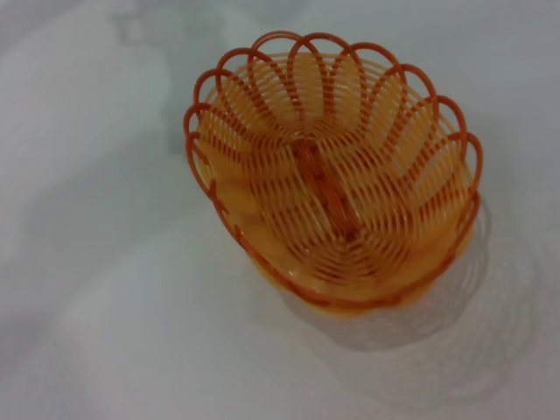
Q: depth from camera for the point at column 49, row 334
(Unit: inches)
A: About 10.8 inches.
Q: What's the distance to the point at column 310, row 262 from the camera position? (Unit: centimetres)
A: About 27.7 centimetres.
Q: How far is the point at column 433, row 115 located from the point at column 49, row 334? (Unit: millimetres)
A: About 232 millimetres.
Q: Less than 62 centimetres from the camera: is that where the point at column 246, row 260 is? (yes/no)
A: Yes.
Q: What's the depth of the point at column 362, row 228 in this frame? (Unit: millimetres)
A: About 286 millimetres.
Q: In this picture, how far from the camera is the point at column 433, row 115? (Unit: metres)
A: About 0.288 metres.
